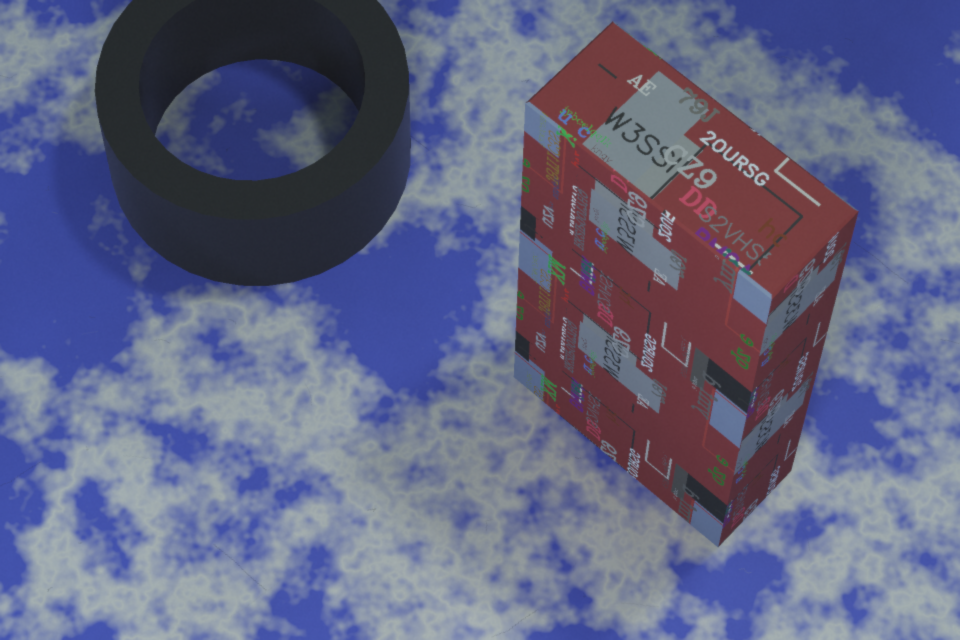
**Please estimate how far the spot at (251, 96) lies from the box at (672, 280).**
0.250 m.

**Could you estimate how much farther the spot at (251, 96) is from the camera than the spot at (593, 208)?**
0.194 m.

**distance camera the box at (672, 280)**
0.833 m.

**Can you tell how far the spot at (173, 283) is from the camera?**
0.999 m.

